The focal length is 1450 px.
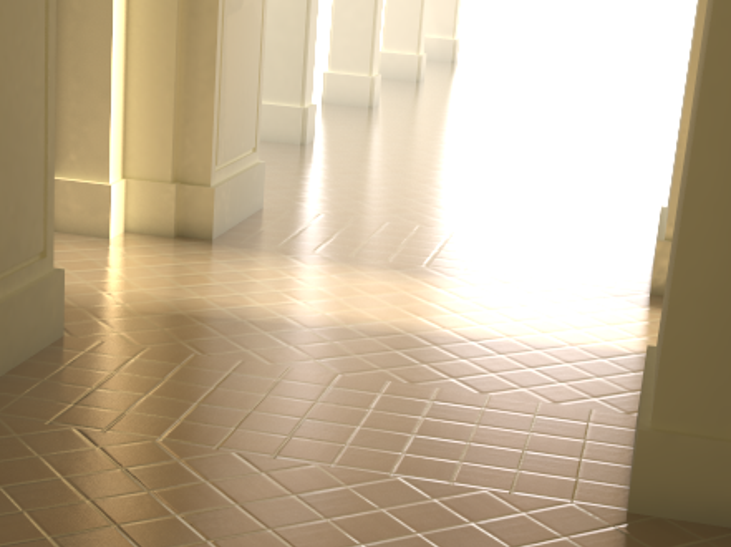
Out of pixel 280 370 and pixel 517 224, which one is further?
pixel 517 224

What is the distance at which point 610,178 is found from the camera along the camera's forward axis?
16.3 m

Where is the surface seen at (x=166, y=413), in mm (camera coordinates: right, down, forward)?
(-1060, 750, 7703)

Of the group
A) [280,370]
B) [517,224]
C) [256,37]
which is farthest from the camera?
[517,224]

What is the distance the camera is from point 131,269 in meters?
10.7

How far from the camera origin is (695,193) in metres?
6.52

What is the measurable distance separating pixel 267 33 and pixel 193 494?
1073 cm

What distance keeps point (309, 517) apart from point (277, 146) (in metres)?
10.5

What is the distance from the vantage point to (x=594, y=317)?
1034 centimetres

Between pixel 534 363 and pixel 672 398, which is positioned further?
pixel 534 363

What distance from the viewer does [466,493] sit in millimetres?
6934

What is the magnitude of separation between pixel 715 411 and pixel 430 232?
6.17 m

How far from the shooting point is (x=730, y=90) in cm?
640

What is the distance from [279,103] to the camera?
1686 centimetres

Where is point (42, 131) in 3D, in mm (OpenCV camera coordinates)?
(-1853, -804, 8417)

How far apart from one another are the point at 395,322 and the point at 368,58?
11.1 metres

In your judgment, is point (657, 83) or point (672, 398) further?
point (657, 83)

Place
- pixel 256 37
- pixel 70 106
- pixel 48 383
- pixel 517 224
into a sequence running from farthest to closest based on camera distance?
pixel 517 224 > pixel 256 37 > pixel 70 106 > pixel 48 383

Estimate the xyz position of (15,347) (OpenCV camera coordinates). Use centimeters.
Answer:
(-199, 42, 824)

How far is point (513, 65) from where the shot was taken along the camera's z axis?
2821 cm

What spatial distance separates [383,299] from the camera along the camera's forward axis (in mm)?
10388

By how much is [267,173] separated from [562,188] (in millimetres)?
3117

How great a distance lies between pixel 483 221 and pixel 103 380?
5.92 metres
